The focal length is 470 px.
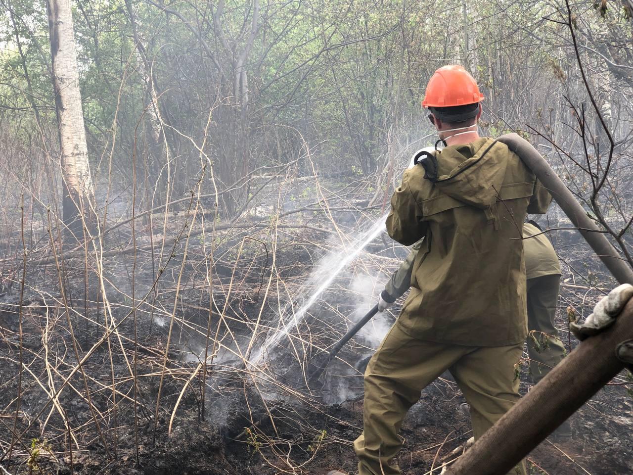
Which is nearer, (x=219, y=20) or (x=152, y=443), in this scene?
(x=152, y=443)

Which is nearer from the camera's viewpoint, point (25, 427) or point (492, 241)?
point (492, 241)

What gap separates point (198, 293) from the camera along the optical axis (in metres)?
4.80

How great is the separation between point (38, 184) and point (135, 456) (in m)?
3.39

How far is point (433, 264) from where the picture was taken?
2100mm

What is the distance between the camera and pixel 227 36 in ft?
28.2

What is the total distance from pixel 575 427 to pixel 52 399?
2.98m

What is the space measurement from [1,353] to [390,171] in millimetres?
4418

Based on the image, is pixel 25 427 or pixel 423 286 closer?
pixel 423 286

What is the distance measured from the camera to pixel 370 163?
8953 mm

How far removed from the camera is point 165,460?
256cm

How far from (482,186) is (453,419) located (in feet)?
6.10

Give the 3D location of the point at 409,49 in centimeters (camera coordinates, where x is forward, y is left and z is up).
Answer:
(776, -154, 312)

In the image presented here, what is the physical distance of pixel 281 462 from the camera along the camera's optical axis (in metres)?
2.79

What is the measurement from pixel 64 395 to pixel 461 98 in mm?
3110

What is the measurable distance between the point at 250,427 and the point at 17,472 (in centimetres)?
127

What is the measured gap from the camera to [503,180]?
2.02 meters

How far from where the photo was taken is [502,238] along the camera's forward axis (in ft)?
6.62

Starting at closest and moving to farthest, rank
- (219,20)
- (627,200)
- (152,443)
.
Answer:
1. (152,443)
2. (627,200)
3. (219,20)

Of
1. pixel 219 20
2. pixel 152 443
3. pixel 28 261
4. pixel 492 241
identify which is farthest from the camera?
pixel 219 20

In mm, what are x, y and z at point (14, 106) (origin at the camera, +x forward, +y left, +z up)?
(7516, 4857, 2101)

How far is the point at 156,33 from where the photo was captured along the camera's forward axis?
28.2ft

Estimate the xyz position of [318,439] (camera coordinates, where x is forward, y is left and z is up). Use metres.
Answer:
(2.85, -0.01, -1.23)
